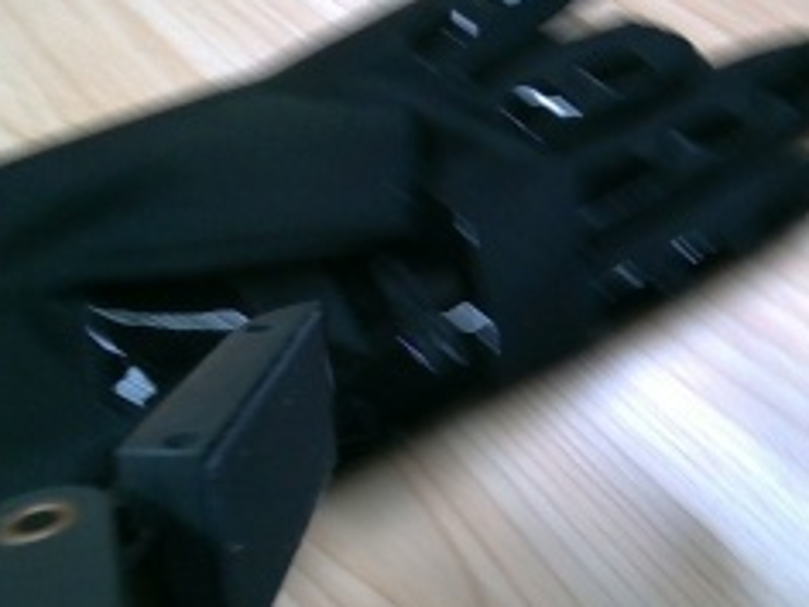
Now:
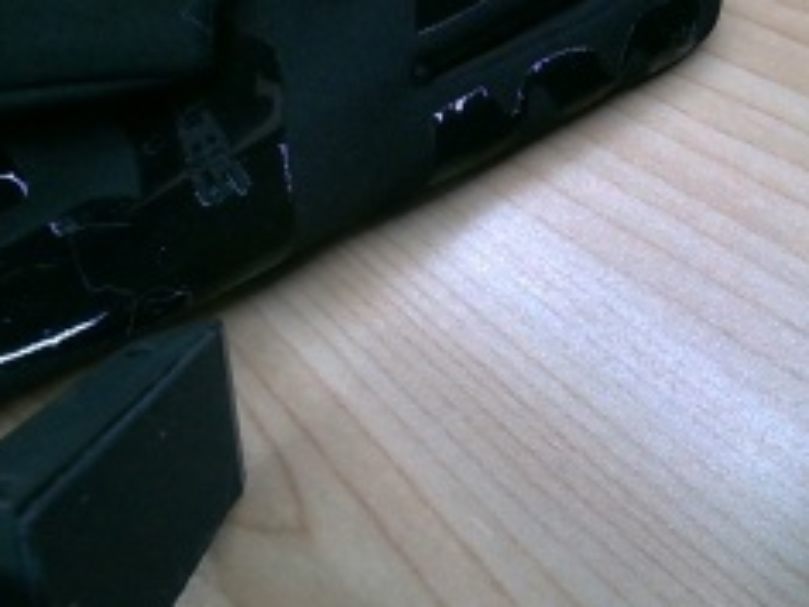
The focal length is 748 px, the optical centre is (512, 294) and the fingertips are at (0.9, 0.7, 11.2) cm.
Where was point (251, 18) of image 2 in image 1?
[444, 190]
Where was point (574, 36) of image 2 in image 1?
[705, 217]
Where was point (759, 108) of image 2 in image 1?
out of view
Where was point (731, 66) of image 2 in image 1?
out of view
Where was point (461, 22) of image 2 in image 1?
[613, 201]
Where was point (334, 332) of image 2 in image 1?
[509, 465]
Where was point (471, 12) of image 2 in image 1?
[621, 193]
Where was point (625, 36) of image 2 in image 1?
[745, 217]
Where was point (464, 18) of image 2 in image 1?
[616, 198]
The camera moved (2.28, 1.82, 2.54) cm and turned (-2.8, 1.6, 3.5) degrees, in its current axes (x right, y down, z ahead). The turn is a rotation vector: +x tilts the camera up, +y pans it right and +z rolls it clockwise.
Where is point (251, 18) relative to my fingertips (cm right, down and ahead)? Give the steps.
Same point in image 1: (444, 190)
Lens distortion: small
Without the rotation = (444, 190) rotated by (2.8, -1.6, -3.5) degrees = (415, 157)
Shift in x = 415 - 251 = 164 px
Pixels from centre = 415 - 512 = -97 px
Depth = (focal length * move right - pixels from centre * move ahead) / shift = (748 * 2.28 - (-97) * 2.54) / 164 = (1705.44 - (-246.38)) / 164 = 1951.82 / 164 = 11.9 cm
Right of the camera = (x - centre x) * depth / focal length = (251 - 512) * 11.9 / 748 = -4.2 cm
Down from the camera = (y - centre y) * depth / focal length = (18 - 294) * 11.9 / 748 = -4.4 cm
From the fingertips = (right, down, depth) - fingertips = (-4.2, -4.4, 11.9) - (0.9, 0.7, 11.2) = (-5.1, -5.1, 0.7) cm
Would the fingertips close on that exact spot? no
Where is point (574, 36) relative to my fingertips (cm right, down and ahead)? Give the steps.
Same point in image 1: (705, 217)
Lens distortion: small
Without the rotation = (705, 217) rotated by (2.8, -1.6, -3.5) degrees = (678, 169)
Shift in y = 169 - 36 = 133 px
Pixels from centre = 169 - 294 = -125 px
Depth = (focal length * move down - pixels from centre * move ahead) / shift = (748 * 1.82 - (-125) * 2.54) / 133 = (1361.36 - (-317.5)) / 133 = 1678.86 / 133 = 12.6 cm
Right of the camera = (x - centre x) * depth / focal length = (574 - 512) * 12.6 / 748 = 1.0 cm
Down from the camera = (y - centre y) * depth / focal length = (36 - 294) * 12.6 / 748 = -4.3 cm
From the fingertips = (right, down, depth) - fingertips = (1.0, -4.3, 12.6) - (0.9, 0.7, 11.2) = (0.1, -5.0, 1.4) cm
Would the fingertips close on that exact spot? no
